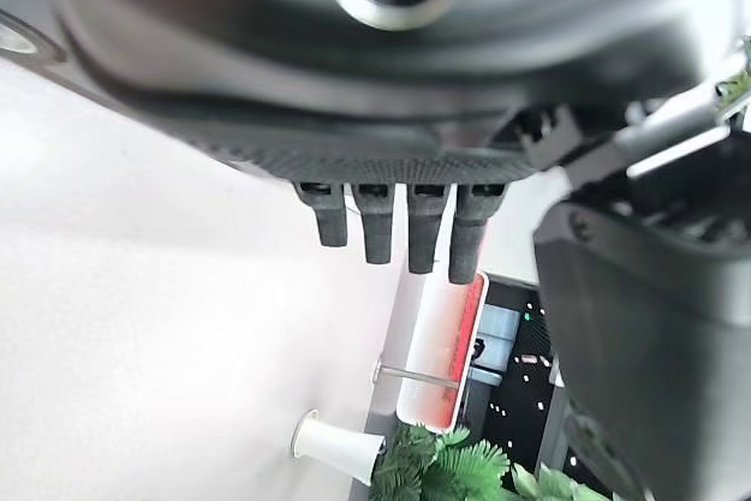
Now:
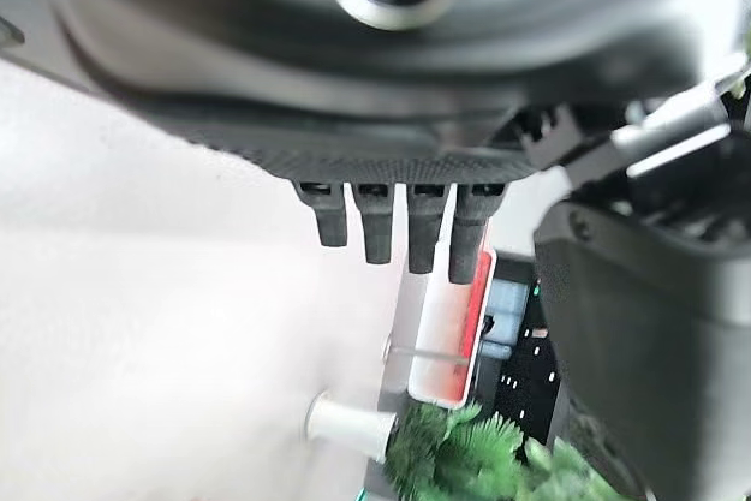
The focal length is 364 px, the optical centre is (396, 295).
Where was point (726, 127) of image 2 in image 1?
on the gripper
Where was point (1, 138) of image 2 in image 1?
[30, 153]
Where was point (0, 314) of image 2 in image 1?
[12, 317]
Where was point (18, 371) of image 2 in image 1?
[22, 374]
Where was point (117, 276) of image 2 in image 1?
[123, 287]
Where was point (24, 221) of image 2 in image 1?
[44, 231]
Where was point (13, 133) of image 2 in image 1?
[42, 150]
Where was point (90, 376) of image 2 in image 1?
[89, 382]
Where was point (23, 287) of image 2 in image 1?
[36, 293]
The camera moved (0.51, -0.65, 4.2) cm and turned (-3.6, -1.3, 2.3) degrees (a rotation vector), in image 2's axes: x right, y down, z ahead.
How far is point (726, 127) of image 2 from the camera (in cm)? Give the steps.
Match in image 1: it moves with the camera, so can't triangulate
Depth by eye ≈ 5.5 cm
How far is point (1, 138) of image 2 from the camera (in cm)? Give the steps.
Match in image 1: (30, 153)
Lens distortion: too large to triangulate
Depth by eye ≈ 50.6 cm
